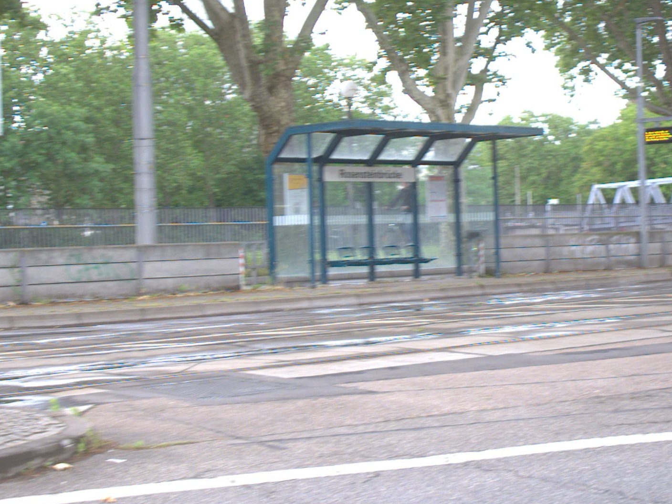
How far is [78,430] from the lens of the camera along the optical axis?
354 inches

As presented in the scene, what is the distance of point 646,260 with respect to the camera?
34.0 metres

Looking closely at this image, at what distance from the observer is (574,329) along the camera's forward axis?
1661 centimetres

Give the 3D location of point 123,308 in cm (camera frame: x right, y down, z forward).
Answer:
(-260, 68, 2000)

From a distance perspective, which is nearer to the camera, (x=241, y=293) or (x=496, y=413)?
(x=496, y=413)

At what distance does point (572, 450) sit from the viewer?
916cm

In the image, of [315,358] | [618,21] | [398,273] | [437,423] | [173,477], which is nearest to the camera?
[173,477]

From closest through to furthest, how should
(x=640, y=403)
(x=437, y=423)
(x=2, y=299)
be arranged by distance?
1. (x=437, y=423)
2. (x=640, y=403)
3. (x=2, y=299)

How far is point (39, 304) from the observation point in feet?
69.6

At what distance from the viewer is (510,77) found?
3894cm

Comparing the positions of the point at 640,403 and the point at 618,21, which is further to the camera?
the point at 618,21

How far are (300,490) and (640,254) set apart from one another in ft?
87.3

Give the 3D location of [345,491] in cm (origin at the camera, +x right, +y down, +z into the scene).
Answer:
(5, 116, 800)

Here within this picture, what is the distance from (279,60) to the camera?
32.3 meters

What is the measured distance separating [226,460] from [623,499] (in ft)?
7.01

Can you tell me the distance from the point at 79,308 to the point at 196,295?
3.60m

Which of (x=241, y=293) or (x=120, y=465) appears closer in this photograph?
(x=120, y=465)

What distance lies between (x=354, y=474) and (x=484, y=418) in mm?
2087

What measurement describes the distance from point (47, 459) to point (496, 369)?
206 inches

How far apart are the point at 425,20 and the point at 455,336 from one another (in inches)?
1031

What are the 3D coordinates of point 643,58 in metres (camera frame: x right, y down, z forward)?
(10.17, -6.36, 54.22)

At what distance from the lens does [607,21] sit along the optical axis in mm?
48303

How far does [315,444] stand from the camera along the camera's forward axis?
30.5ft
